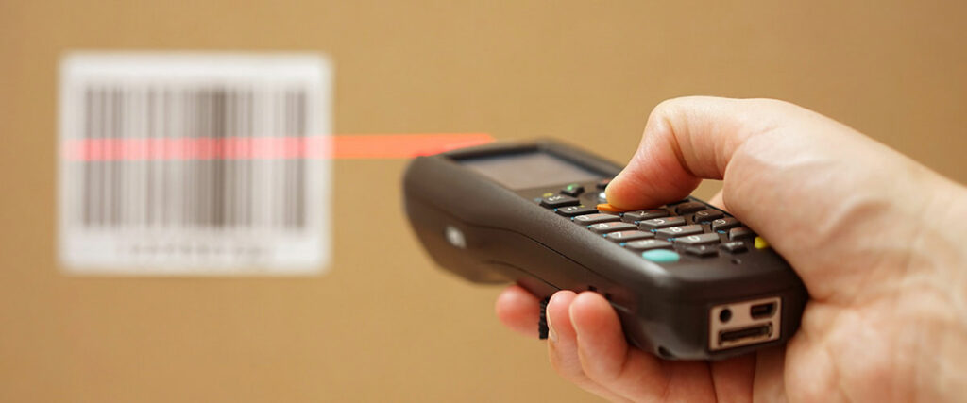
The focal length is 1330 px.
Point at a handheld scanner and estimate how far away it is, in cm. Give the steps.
Location: (601, 251)
Edges: (406, 176), (798, 318)
Size in the image = sqrt((798 - 406)**2 + (318 - 176)**2) = 417 px
Physical size ~ 12.3 cm
Distance = focal length * physical size / size in the image = 1330 * 12.3 / 417 = 39.2 cm
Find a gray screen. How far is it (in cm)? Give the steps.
Location: (529, 170)
Edges: (459, 161), (601, 175)
Size in the image = sqrt((601 - 459)**2 + (175 - 161)**2) = 143 px
Physical size ~ 5.1 cm
Distance = focal length * physical size / size in the image = 1330 * 5.1 / 143 = 47.4 cm
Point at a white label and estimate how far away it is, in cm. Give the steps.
Location: (195, 164)
Edges: (59, 164), (328, 162)
Size in the image = sqrt((328 - 59)**2 + (164 - 162)**2) = 269 px
Physical size ~ 11.3 cm
Distance = focal length * physical size / size in the image = 1330 * 11.3 / 269 = 55.9 cm
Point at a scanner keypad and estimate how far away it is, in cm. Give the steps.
Location: (655, 226)
Edges: (534, 199), (753, 245)
Size in the image = sqrt((753 - 534)**2 + (245 - 199)**2) = 224 px
Physical size ~ 6.6 cm
Distance = focal length * physical size / size in the image = 1330 * 6.6 / 224 = 39.2 cm
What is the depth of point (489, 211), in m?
0.434
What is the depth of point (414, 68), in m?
0.548
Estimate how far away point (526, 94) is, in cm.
54.8
